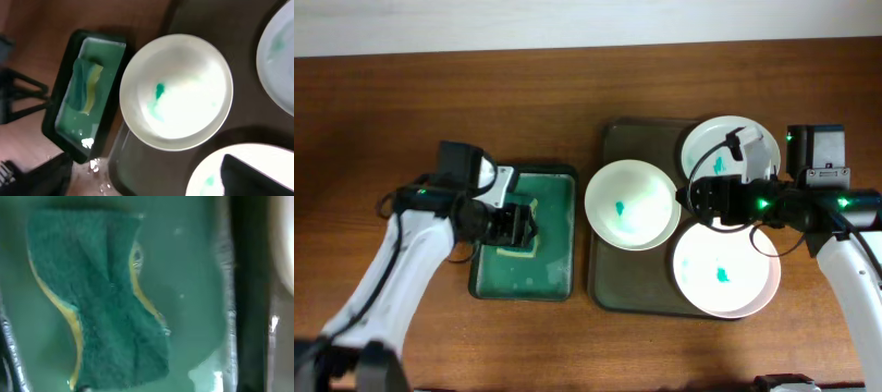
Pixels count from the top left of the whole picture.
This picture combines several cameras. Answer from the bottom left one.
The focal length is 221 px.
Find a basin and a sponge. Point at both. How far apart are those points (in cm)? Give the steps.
Basin: at (208, 318), depth ≈ 19.4 cm
Sponge: at (101, 312), depth ≈ 14.5 cm
Gap across the image ≈ 8.0 cm
Depth gap = 19.4 - 14.5 = 4.9 cm
Straight-line distance = sqrt(gap across the image^2 + depth gap^2) = sqrt(8.0^2 + 4.9^2) = 9.4 cm
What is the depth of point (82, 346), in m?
0.147
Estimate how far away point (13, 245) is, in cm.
13.8
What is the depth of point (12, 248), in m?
0.138
